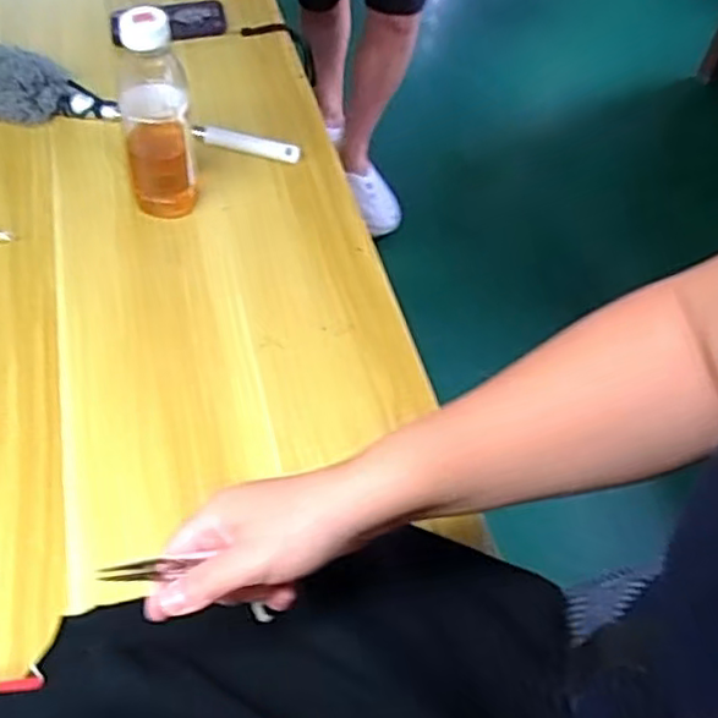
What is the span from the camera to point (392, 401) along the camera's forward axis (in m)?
0.691

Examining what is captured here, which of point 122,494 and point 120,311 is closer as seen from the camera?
point 122,494

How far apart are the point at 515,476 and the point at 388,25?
4.643ft

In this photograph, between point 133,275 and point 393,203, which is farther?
point 393,203

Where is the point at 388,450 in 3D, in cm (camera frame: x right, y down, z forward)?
(1.3, 4.7, 40.2)

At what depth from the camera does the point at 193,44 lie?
95.5 centimetres

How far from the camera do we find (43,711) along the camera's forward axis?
1.451 feet

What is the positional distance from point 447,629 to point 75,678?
245 millimetres

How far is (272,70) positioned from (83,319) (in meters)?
0.465

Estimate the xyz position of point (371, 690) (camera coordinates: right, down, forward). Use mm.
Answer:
(6, 214, 500)

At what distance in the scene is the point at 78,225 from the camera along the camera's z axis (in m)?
0.732

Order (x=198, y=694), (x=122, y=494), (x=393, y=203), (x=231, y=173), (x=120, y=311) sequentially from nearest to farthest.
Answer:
(x=198, y=694), (x=122, y=494), (x=120, y=311), (x=231, y=173), (x=393, y=203)

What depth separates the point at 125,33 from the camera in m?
0.645

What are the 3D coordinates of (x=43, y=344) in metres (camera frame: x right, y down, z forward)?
(-0.300, -0.015, 0.692)

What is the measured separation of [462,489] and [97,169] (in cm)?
60.3

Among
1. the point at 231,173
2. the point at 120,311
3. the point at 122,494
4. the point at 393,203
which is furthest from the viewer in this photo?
the point at 393,203

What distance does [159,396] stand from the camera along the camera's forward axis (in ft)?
2.112

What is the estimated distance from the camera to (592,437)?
15.69 inches

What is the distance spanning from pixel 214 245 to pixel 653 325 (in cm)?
47.3

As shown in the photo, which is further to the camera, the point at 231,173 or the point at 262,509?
the point at 231,173

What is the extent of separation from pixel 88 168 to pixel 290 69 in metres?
0.301

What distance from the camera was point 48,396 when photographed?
0.658 m

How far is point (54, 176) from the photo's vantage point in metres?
0.765
